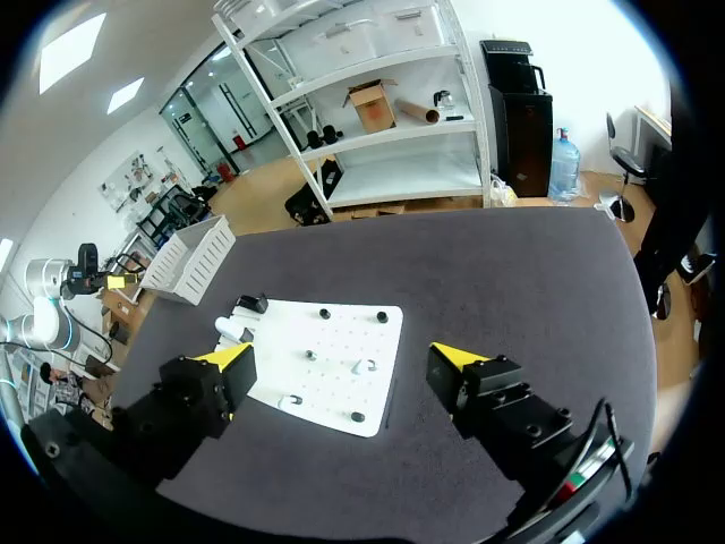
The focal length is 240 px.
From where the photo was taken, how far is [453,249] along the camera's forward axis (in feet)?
1.05

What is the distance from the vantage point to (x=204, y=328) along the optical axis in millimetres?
414

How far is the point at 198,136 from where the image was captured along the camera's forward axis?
3314 mm

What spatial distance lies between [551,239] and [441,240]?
0.18 metres

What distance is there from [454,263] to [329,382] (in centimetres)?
22.3

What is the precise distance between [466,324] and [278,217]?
2222mm

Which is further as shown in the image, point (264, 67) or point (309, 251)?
point (264, 67)

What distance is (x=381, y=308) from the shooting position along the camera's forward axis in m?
0.30

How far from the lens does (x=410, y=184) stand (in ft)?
4.94

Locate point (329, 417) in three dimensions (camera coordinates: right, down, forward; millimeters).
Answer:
(-22, 170, 227)

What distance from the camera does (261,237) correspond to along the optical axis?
0.55 metres

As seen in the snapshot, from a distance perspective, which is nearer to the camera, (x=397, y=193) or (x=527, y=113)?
(x=527, y=113)

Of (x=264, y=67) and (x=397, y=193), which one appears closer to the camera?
(x=397, y=193)

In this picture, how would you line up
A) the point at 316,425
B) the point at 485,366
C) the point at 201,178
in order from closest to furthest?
the point at 485,366, the point at 316,425, the point at 201,178

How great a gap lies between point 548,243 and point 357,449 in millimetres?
365

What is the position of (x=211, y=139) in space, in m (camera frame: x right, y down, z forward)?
(-2.612, -2.374, 3.564)

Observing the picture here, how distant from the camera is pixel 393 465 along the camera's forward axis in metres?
0.17

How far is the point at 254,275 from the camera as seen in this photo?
1.501ft

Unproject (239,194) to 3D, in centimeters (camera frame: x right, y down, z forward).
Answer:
(-165.5, -106.8, 327.3)

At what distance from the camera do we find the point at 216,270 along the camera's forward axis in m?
0.53

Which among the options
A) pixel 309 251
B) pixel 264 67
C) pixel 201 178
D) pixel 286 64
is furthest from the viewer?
pixel 201 178

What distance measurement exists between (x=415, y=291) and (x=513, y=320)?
0.13m

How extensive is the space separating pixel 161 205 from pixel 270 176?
1738 millimetres
